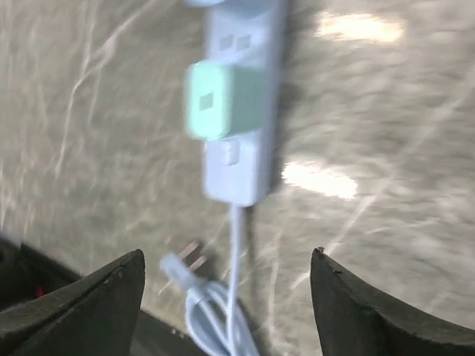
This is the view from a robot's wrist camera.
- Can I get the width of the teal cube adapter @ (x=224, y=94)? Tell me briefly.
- From the image, the width of the teal cube adapter @ (x=224, y=94) is estimated at 46 millimeters.
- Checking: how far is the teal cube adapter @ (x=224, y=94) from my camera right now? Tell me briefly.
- In this image, the depth of the teal cube adapter @ (x=224, y=94) is roughly 202 millimeters.
